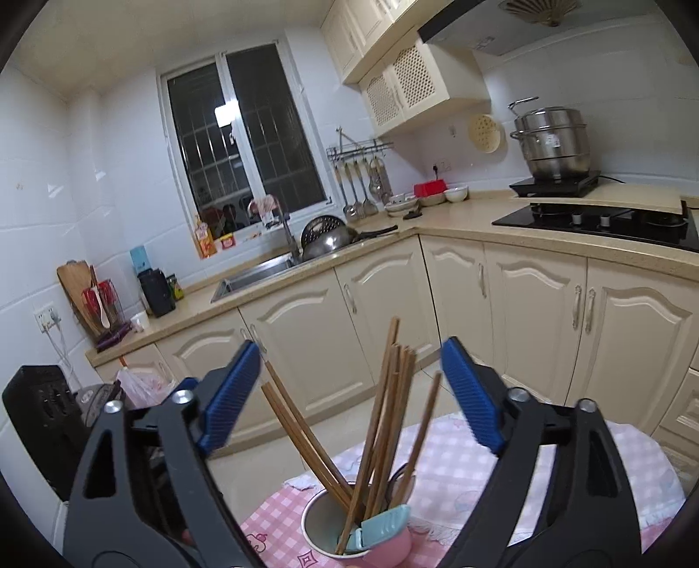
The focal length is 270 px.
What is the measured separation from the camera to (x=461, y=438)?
0.940 feet

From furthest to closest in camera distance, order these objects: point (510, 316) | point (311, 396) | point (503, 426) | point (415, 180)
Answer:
point (415, 180)
point (311, 396)
point (510, 316)
point (503, 426)

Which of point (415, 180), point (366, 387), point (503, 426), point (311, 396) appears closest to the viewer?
point (503, 426)

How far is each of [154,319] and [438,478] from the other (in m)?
1.377

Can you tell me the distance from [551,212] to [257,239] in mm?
1494

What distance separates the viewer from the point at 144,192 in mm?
1201

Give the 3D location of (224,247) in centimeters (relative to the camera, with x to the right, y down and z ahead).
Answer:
(-76.8, -13.3, 149.8)

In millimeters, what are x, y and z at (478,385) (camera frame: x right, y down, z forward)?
(45, 41, 82)

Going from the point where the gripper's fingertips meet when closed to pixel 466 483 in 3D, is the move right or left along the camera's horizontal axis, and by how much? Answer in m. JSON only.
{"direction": "right", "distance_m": 0.133}

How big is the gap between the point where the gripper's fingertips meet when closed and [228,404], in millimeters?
68

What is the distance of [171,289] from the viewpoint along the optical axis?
45.65 inches

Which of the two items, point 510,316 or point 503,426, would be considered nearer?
point 503,426

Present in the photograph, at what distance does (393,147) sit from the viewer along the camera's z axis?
172.5 centimetres

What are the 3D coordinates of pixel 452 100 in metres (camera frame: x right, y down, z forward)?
(0.469, -0.783, 1.015)

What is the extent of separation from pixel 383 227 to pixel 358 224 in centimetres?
31.1

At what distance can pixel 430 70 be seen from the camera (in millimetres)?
966

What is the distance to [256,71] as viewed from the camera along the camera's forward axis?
139.0 cm

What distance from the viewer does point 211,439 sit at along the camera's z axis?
0.201ft

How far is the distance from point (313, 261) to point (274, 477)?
1037mm

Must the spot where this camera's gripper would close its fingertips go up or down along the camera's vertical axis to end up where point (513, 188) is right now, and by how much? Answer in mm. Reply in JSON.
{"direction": "up", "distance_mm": 315}

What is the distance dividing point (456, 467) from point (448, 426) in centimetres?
7.2

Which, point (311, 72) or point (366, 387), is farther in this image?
point (311, 72)

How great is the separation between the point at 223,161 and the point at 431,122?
1.326 meters

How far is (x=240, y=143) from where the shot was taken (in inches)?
57.78

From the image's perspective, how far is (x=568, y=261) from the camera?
0.555m

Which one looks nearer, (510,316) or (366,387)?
(510,316)

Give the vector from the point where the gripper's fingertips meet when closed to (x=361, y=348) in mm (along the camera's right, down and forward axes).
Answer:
(46, 336, 1104)
